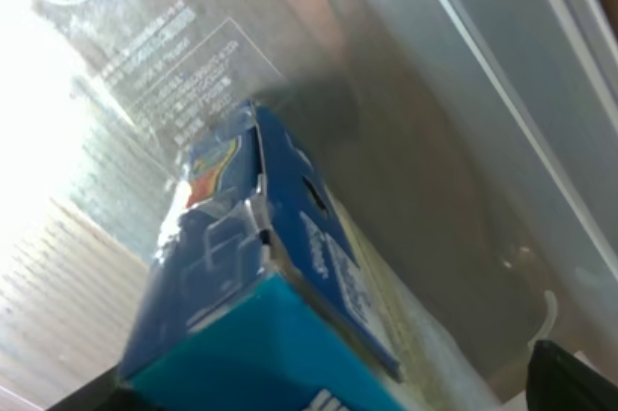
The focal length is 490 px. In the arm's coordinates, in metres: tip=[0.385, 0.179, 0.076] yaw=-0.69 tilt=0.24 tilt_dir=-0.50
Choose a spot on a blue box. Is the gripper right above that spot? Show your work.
Blue box: pixel (260, 357)
Spot straight below the gripper: (353, 379)
Gap right in the picture: about -0.018 m
Gap up in the picture: about 0.023 m
Picture right, in the arm's axes = (cos(yaw), sin(yaw)) = (cos(-0.69), sin(-0.69)) = (0.771, -0.637)
Picture up, in the arm's axes = (-sin(yaw), cos(yaw)) = (0.637, 0.771)
Move = gap right * picture right + gap up * picture up = -0.018 * (0.771, -0.637) + 0.023 * (0.637, 0.771) = (0.001, 0.029) m
Target = tip + move = (0.385, 0.179) + (0.001, 0.029) = (0.386, 0.208) m
Distance to move = sqrt(0.001^2 + 0.029^2) = 0.029 m
Lined up (within 0.02 m)? 0.029 >= 0.02, so no
